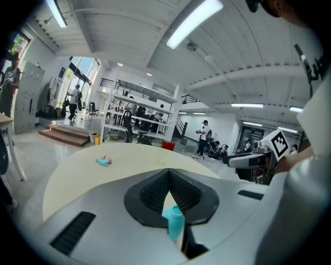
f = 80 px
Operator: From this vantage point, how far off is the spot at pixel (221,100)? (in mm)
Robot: 3182
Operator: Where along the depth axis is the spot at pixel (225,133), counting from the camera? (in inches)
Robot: 161.3
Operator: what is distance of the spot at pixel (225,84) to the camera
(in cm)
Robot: 205.0
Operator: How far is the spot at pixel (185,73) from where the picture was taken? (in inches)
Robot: 89.2
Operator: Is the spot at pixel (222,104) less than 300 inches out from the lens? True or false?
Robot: True.
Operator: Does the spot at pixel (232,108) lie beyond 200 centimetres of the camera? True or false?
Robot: True.
